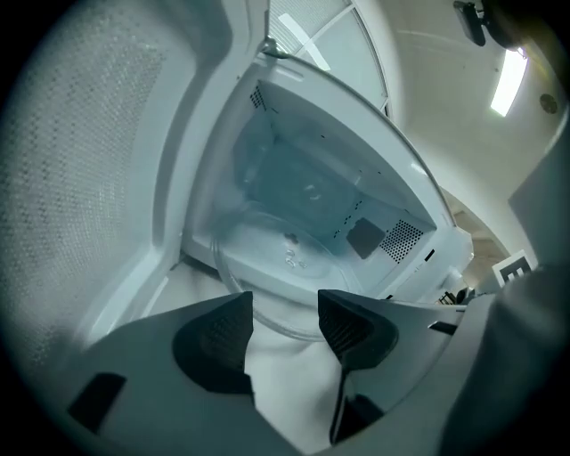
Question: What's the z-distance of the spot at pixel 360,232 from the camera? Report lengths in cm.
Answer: 28.1 centimeters

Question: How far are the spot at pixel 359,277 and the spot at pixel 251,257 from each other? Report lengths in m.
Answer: 0.202 meters

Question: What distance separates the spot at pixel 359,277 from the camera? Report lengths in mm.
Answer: 232 millimeters

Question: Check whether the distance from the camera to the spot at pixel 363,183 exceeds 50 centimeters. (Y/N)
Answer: N

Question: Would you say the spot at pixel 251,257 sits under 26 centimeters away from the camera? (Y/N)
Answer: Y

